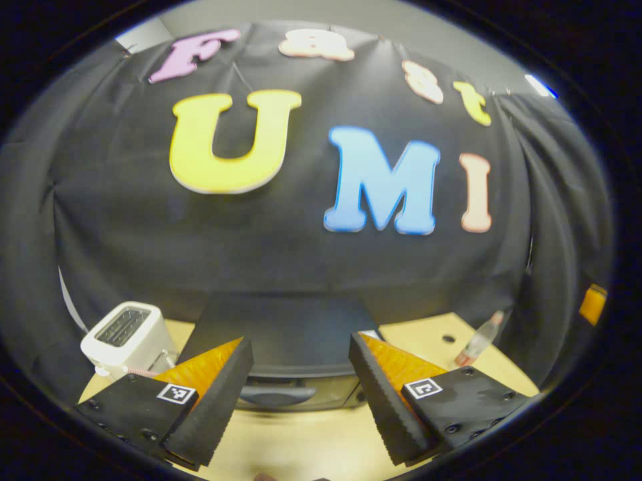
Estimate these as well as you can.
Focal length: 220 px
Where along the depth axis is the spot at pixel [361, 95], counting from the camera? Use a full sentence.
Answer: In camera coordinates, the spot at pixel [361, 95] has a depth of 48.4 cm.
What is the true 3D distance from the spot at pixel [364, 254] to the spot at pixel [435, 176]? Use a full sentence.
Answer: The distance of the spot at pixel [364, 254] from the spot at pixel [435, 176] is about 36.1 cm.
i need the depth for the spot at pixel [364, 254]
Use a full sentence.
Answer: The depth of the spot at pixel [364, 254] is 59.7 cm.
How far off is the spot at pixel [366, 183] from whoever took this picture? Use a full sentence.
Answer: The camera is separated from the spot at pixel [366, 183] by 54.7 cm.
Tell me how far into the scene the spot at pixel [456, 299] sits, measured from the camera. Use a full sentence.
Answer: The spot at pixel [456, 299] lies at roughly 75.0 cm from the camera.
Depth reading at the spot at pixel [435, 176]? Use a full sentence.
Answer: The spot at pixel [435, 176] lies at roughly 57.3 cm from the camera.
